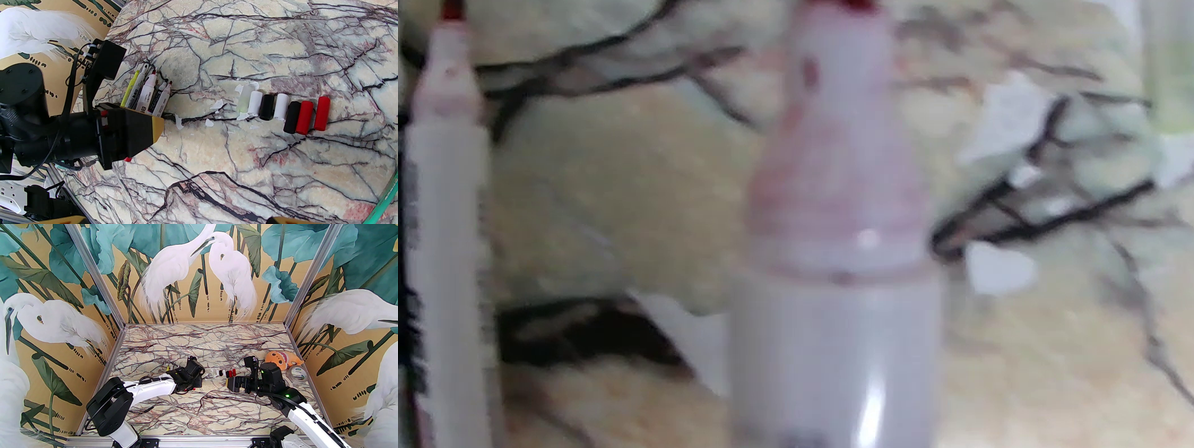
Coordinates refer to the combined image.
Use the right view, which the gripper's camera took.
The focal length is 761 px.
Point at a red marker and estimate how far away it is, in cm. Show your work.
Position in the image: (836, 287)
Opposite edges: (731, 325), (941, 325)
Apparent size = 941 - 731 = 210 px
Actual size ≈ 1.4 cm
Distance = focal length * actual size / apparent size = 761 * 1.4 / 210 = 5.1 cm
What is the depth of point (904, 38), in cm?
14.6
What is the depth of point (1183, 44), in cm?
15.5
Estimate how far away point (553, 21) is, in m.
0.13
